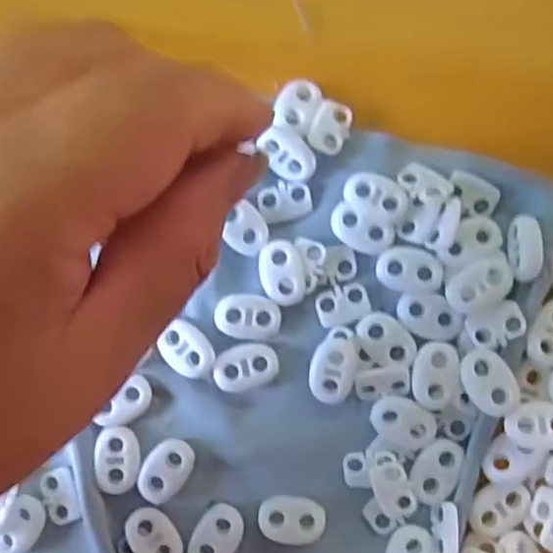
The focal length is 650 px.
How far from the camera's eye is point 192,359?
0.219m

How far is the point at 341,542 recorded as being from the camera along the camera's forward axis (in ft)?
0.726

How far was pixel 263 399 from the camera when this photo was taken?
0.224 m

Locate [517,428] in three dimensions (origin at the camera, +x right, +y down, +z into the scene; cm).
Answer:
(7.8, 4.9, 21.2)

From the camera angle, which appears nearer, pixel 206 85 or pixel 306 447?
pixel 206 85

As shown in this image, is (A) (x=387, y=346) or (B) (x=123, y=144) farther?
(A) (x=387, y=346)

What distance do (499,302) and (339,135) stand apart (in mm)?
78

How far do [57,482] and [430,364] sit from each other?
13.4 cm

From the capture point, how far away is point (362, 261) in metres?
0.226

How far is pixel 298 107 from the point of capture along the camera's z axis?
0.226 meters

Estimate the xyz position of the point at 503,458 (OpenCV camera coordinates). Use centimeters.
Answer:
(7.5, 6.0, 21.6)

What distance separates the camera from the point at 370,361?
0.729ft

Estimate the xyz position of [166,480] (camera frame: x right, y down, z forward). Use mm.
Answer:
(-37, 69, 218)

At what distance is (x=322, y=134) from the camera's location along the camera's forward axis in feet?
0.732

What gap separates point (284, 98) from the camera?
226 mm

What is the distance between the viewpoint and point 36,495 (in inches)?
8.73

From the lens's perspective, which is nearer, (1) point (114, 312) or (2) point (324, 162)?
(1) point (114, 312)

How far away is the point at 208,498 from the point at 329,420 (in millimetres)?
50

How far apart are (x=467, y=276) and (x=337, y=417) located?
0.212 ft

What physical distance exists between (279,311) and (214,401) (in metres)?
0.039

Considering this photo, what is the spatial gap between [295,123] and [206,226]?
0.101m
